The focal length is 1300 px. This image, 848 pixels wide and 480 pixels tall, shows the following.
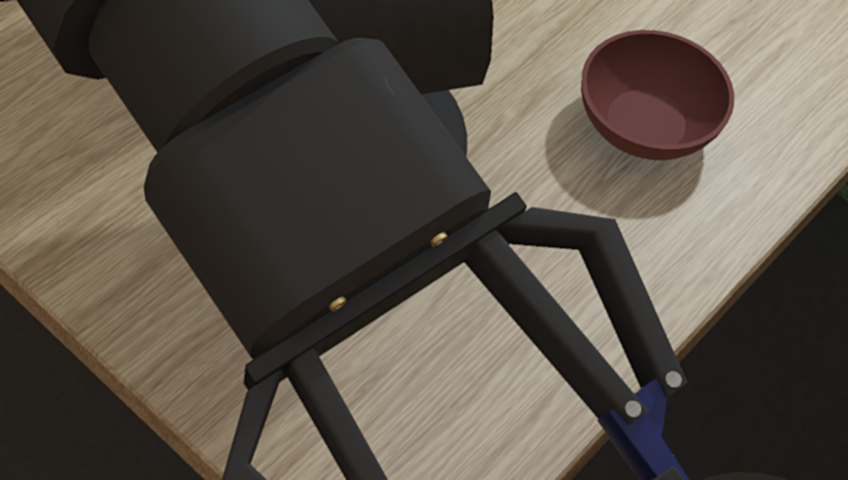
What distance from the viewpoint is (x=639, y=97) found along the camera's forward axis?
30.33 inches

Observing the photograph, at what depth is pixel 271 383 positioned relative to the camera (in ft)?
1.144

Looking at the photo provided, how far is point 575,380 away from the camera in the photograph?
0.373 meters

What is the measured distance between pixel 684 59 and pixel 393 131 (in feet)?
1.446

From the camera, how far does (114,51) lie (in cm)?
36.6

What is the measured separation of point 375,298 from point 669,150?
0.392 metres

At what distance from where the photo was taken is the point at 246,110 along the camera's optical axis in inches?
14.07

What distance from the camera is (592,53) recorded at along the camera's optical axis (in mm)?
747

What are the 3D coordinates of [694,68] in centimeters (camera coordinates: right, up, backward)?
(15.9, 10.1, -76.3)

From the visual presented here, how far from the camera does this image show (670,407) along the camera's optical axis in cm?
156.1

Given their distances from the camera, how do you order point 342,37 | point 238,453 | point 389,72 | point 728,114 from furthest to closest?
point 728,114, point 342,37, point 389,72, point 238,453

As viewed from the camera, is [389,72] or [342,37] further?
[342,37]

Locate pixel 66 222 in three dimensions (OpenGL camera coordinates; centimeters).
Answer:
(-19.2, 0.9, -69.7)

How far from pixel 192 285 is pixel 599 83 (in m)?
0.265

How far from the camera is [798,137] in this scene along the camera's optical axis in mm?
768

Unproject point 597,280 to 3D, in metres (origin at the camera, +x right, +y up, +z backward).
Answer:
(0.052, -0.012, -0.385)

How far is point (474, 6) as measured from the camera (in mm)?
578

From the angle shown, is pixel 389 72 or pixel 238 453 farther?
pixel 389 72

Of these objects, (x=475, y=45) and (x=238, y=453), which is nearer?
(x=238, y=453)

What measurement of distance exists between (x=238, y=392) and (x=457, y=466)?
11.6 centimetres

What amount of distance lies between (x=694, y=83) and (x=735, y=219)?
8.9cm

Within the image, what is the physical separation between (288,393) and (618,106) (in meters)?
0.266

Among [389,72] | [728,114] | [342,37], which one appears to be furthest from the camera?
[728,114]
